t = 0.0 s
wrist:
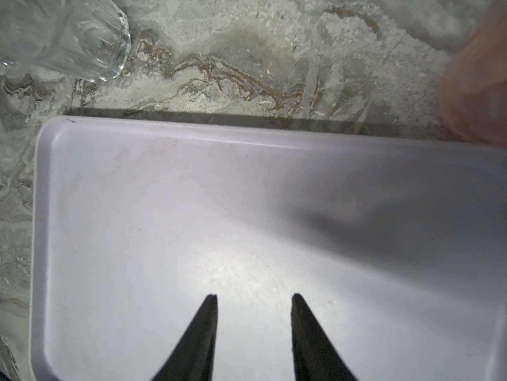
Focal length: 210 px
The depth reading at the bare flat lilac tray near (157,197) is 18.0 cm.
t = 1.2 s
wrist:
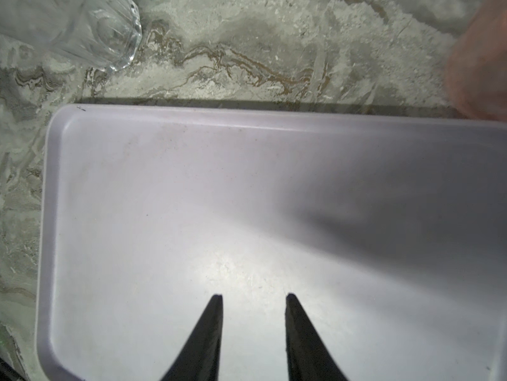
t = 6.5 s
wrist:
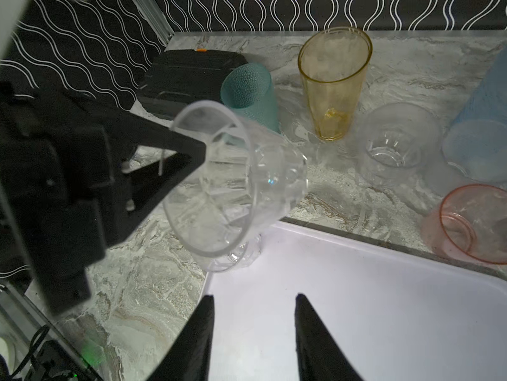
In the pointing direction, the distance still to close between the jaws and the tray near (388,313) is 11.0 cm.
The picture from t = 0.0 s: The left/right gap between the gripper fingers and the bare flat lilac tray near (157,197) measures 8.4 cm to the left.
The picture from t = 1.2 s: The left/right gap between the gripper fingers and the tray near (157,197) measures 8.7 cm to the left.
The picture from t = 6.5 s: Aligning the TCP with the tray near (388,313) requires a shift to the right.
